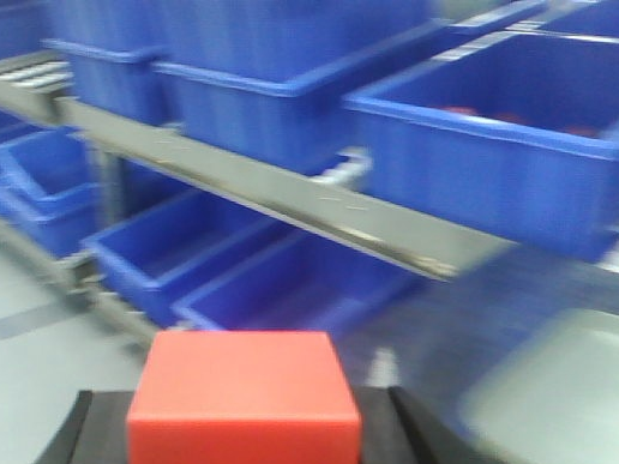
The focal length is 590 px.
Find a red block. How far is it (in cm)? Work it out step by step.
Location: (245, 425)
Opposite edges: (130, 453), (358, 453)
Apparent size = 358 - 130 = 228 px
True size: about 3.1 cm
Depth = focal length * true size / apparent size = 590 * 3.1 / 228 = 8.0 cm
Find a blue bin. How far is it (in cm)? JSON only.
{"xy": [308, 282], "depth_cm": 167.9}
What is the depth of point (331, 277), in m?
1.638
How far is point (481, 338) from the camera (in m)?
0.599
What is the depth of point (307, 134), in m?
0.989
